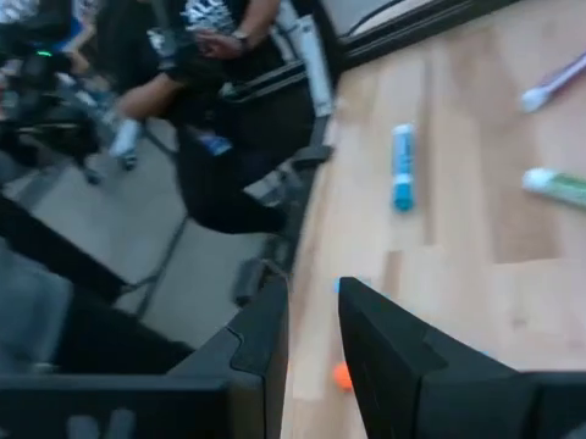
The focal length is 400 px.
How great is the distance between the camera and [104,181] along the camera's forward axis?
11.753 feet

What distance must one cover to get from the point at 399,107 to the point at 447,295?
0.923 feet

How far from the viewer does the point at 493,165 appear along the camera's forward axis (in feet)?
1.232

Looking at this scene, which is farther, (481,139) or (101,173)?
(101,173)

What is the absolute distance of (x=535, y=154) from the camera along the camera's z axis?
1.181 feet

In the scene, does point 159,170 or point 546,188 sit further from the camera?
point 159,170

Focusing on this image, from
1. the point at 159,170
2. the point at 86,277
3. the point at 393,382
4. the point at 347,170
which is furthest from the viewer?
the point at 159,170

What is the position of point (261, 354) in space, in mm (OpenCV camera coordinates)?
(-5, 22, 65)

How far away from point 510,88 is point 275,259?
0.309 m

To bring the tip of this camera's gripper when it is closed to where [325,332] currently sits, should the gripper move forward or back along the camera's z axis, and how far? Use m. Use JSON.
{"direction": "forward", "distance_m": 0.239}

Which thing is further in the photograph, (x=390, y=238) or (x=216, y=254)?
(x=216, y=254)

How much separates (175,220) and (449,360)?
2.520 metres

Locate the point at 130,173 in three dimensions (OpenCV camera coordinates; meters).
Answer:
(-1.417, -0.398, 3.375)

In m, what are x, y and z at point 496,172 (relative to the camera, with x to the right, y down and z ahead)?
(0.185, -0.043, 0.369)

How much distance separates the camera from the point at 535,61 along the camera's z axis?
0.439 m

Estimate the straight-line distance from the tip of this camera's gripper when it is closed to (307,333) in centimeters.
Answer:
26.2

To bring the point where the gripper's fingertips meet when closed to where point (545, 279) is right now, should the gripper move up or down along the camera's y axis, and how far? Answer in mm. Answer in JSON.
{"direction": "down", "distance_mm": 24}

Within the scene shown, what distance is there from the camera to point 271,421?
0.220ft

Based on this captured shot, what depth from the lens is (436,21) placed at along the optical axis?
22.50 inches

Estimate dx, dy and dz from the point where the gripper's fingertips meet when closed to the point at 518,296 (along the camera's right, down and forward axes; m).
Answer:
(0.155, 0.036, 0.178)

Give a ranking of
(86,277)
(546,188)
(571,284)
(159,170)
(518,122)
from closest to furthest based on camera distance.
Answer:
(571,284) → (546,188) → (518,122) → (86,277) → (159,170)

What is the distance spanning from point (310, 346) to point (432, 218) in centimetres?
16.1

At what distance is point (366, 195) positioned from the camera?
17.17 inches

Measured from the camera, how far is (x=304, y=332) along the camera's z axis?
1.180ft

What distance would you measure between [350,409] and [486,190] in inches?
8.72

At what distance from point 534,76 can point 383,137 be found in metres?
0.164

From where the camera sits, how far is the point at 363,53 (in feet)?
2.056
